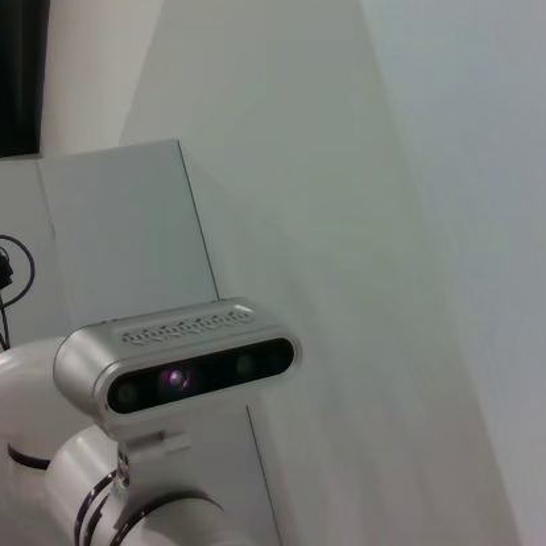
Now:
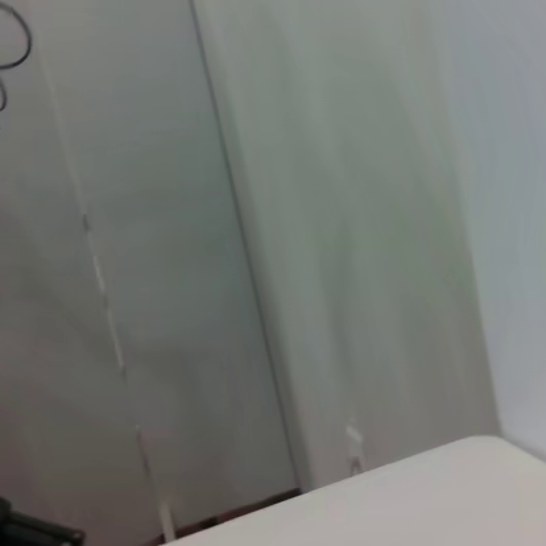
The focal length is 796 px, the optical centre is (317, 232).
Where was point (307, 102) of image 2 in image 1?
[328, 332]
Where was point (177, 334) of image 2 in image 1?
out of view
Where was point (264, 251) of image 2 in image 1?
[291, 486]
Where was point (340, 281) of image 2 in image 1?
[372, 508]
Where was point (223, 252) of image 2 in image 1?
[249, 492]
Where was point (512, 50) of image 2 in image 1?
[509, 267]
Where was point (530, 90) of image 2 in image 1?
[529, 299]
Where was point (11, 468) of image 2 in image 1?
out of view
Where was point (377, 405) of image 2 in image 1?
out of view
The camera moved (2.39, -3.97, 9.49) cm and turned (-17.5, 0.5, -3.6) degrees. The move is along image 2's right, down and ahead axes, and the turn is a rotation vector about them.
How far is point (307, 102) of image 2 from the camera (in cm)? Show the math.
In image 1: (328, 332)
Lens distortion: small
Corrected for the turn = (328, 332) rotated by (17.5, -0.5, 3.6) degrees = (322, 87)
Parallax in x = 322 - 307 = 15 px
Pixels from centre = 322 - 317 = 5 px
Depth = (focal length * move right - pixels from centre * move ahead) / parallax = (796 * 2.39 - 5 * 9.49) / 15 = (1902.44 - 47.45) / 15 = 1854.99 / 15 = 123.7 cm
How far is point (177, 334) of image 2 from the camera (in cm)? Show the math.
In image 1: out of view, so can't triangulate
Estimated depth ≈ 178.0 cm
